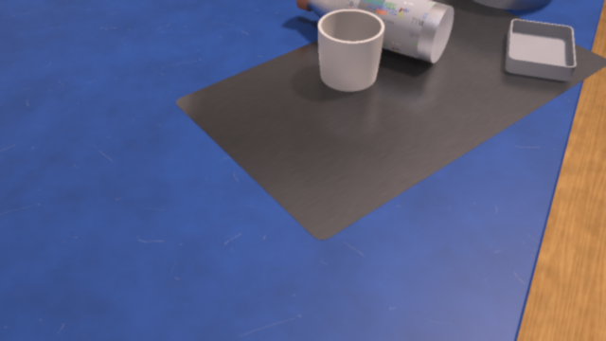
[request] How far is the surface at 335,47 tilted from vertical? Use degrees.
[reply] 1
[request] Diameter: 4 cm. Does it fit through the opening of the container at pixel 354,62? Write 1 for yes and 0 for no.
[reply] 1
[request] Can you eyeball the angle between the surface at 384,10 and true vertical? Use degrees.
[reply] 46
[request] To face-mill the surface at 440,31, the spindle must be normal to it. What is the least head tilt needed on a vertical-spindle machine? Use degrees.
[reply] 89
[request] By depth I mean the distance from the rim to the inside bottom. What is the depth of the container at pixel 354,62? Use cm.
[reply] 5
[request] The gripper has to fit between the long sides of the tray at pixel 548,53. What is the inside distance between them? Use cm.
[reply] 6
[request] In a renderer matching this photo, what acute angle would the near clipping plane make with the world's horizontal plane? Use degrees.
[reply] 47
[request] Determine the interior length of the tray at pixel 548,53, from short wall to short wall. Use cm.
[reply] 8
